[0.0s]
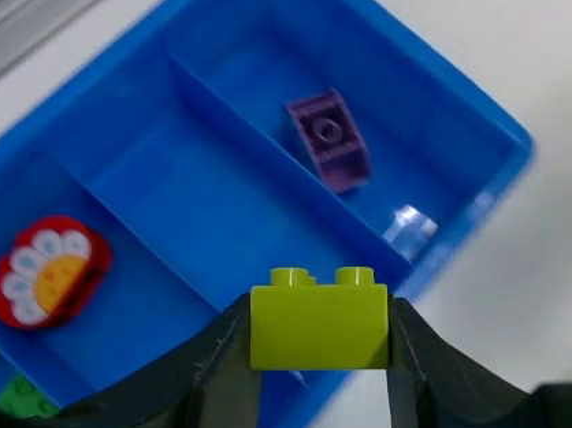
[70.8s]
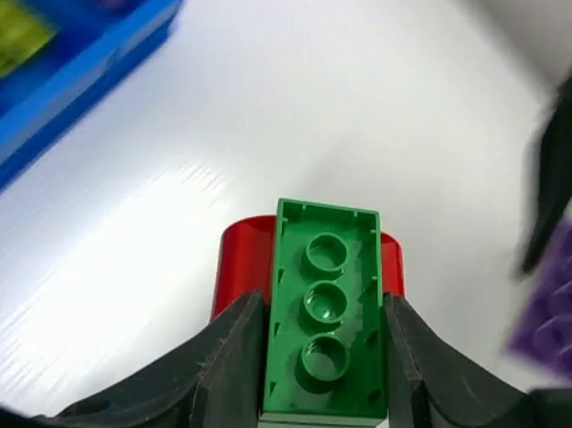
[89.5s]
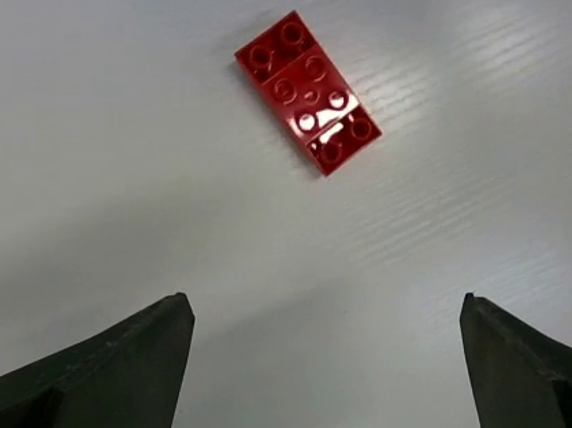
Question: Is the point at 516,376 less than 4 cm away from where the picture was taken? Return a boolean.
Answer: false

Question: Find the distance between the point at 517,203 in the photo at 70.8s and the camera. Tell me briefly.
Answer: Looks like 56.1 cm.

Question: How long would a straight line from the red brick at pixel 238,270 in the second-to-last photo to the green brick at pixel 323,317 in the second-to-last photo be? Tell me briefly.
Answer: approx 3.4 cm

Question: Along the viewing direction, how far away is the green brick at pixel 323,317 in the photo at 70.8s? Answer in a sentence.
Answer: That's 14.4 cm.

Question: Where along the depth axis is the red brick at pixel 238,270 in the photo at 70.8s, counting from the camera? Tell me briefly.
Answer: Roughly 16.5 cm.

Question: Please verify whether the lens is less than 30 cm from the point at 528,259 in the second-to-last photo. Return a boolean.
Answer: true

